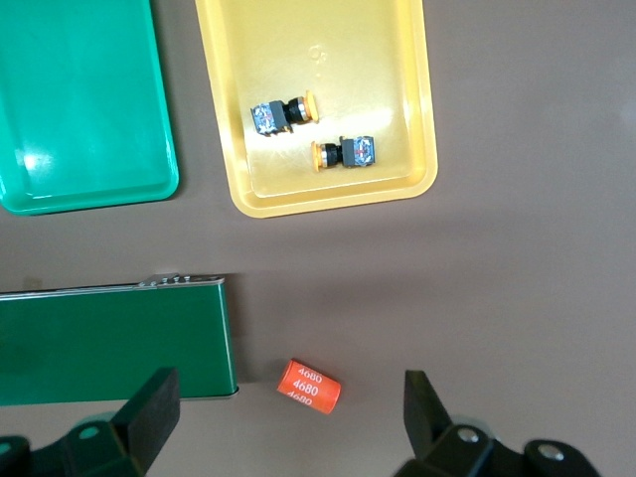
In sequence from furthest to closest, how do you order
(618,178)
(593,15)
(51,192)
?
(51,192) → (618,178) → (593,15)

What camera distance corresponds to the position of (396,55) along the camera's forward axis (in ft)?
1.572

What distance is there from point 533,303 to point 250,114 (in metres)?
0.461

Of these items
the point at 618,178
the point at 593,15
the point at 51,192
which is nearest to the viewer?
the point at 593,15

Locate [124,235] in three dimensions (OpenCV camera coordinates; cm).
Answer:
(-27.5, -0.7, 53.8)

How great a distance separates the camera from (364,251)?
526mm

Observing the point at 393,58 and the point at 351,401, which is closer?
the point at 393,58

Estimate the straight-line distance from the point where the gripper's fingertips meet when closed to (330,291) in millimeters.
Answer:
376

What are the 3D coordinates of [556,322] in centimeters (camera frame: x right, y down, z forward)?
(32.8, 11.5, 53.1)

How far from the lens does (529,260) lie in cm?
51.8

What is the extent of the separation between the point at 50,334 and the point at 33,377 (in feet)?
0.223

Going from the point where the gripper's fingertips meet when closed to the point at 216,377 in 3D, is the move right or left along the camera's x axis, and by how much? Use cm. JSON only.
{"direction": "left", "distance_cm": 12.5}

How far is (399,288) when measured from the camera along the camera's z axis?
1.748ft

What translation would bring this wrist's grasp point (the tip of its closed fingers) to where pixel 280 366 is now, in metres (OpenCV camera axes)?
(-0.047, 0.125, 0.398)

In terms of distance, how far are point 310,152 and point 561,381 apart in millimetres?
481

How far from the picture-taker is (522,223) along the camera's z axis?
509mm

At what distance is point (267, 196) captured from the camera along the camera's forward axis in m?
0.519

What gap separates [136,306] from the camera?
1.589 ft

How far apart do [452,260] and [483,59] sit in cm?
25.9

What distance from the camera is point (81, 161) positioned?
0.523m

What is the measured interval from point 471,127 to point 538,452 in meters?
0.463

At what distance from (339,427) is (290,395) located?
0.363ft

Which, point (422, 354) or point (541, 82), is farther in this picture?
point (422, 354)

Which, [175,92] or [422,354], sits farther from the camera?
[422,354]

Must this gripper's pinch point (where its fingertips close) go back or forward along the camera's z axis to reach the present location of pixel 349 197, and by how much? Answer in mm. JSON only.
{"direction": "forward", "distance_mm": 330}

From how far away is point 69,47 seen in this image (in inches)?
19.58

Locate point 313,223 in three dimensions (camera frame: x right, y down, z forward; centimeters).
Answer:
(-0.9, -2.3, 52.3)
